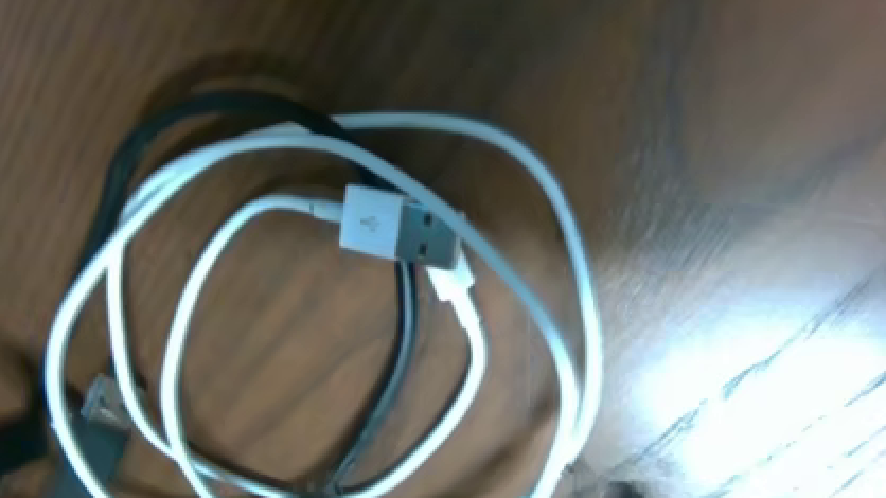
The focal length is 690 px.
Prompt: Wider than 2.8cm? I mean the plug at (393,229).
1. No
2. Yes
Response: 1. No

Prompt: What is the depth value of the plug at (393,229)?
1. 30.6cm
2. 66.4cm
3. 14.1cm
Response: 3. 14.1cm

